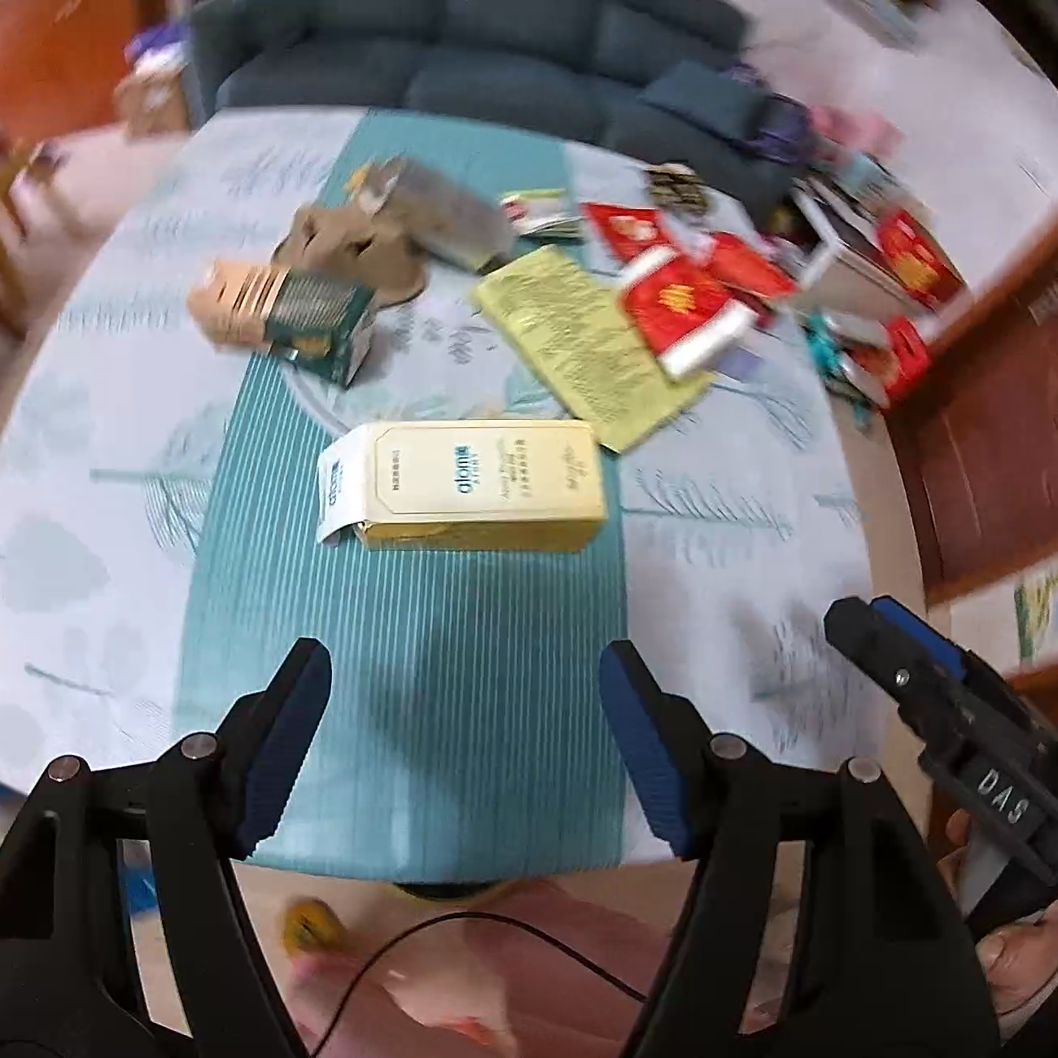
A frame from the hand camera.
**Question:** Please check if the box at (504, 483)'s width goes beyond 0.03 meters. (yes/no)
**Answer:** yes

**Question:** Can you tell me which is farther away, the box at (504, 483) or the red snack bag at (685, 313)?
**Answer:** The red snack bag is deeper.

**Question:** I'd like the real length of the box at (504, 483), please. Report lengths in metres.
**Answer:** It comes to about 0.140 meters.

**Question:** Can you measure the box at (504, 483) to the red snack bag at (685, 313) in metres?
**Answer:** Around 0.176 meters.

